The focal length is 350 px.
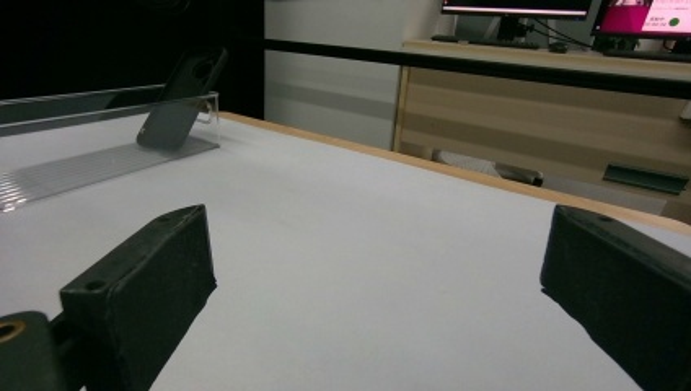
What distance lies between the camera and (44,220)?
1.001ft

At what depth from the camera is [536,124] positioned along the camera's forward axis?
1312mm

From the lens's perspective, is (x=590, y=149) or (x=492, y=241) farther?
(x=590, y=149)

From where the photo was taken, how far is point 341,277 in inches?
10.26

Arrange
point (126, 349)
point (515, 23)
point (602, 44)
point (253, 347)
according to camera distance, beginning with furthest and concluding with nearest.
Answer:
point (515, 23) → point (602, 44) → point (253, 347) → point (126, 349)

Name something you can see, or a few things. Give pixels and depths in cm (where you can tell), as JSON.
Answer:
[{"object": "stand", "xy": [83, 168], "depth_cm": 35.9}, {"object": "case", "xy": [180, 96]}]

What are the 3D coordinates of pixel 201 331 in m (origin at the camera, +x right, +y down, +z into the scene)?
(-0.085, 0.080, 0.208)

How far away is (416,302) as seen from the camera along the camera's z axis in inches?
9.52

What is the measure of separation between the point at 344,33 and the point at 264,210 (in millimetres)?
1381

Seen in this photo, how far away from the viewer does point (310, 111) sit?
176.4cm

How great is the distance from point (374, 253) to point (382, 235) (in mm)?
29

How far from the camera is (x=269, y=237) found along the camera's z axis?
0.303 metres

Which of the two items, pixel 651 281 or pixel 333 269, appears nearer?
pixel 651 281

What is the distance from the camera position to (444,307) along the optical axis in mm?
239

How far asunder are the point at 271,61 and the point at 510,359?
1.810m

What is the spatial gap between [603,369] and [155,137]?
457 mm

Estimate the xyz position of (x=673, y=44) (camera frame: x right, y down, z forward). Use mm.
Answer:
(1223, -562, 1307)

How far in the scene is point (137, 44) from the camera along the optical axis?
117.3 centimetres
